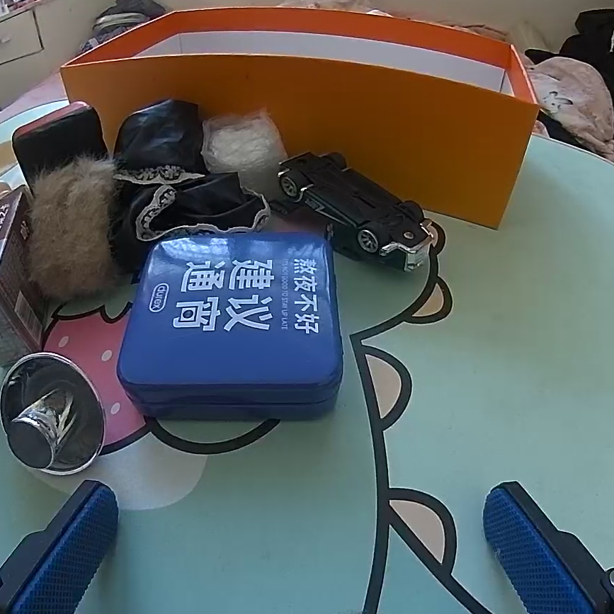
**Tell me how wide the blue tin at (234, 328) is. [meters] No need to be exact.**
I'd estimate 0.06 m.

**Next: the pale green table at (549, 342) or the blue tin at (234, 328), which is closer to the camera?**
Going with the blue tin.

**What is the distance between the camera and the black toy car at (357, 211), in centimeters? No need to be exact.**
Looks like 15 cm.

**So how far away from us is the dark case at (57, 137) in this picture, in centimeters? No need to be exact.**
Estimated at 14 cm.

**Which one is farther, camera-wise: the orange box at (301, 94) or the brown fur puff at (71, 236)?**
The orange box is the more distant one.

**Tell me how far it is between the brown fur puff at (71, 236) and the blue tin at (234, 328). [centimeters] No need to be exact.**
roughly 7 cm

